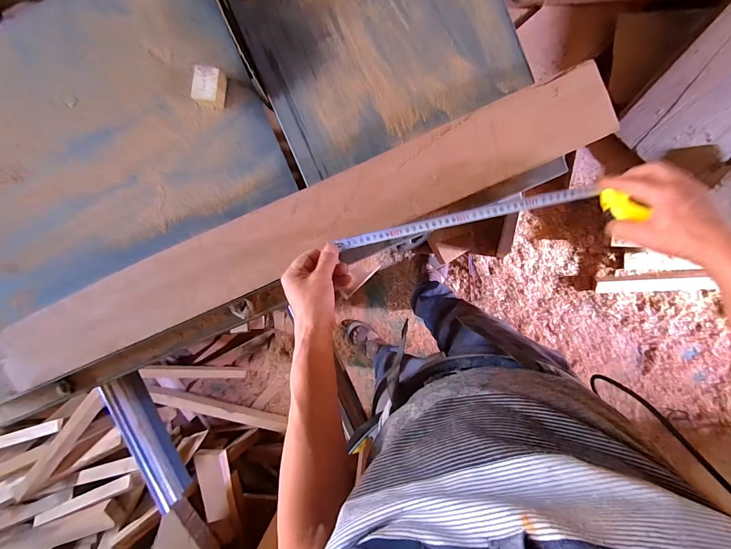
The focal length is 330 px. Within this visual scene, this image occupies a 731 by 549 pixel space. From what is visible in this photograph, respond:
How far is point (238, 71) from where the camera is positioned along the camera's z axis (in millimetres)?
550

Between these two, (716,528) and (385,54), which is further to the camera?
(385,54)

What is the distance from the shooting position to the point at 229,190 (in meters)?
0.565

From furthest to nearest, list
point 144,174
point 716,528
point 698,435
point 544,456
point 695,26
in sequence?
point 698,435 → point 695,26 → point 144,174 → point 544,456 → point 716,528

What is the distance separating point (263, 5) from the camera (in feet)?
1.767

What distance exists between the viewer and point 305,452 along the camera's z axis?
1.202 feet

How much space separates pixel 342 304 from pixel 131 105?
2.865 feet

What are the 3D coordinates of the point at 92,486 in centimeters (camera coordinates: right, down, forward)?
(-95.0, 73.7, 115.0)

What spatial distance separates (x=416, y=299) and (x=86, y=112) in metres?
0.930

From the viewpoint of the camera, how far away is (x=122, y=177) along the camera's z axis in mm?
566

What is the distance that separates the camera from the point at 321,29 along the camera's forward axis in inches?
21.06

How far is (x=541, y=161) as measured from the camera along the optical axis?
494mm

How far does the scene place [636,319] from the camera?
3.962 ft

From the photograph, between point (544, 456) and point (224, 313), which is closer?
point (544, 456)

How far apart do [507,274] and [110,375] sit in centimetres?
118.1

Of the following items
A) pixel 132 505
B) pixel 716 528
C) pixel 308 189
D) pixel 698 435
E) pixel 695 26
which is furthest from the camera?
pixel 698 435

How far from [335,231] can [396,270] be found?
76.1 centimetres

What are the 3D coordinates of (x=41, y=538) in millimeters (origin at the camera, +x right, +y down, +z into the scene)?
(-1080, 881, 1102)

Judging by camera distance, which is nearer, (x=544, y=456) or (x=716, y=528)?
(x=716, y=528)

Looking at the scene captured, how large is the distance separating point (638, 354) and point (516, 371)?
1.202 m

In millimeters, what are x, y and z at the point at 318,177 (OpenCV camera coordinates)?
(-79, -163, 558)

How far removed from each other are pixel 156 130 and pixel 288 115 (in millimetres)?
227

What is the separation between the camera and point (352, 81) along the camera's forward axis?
0.539 metres
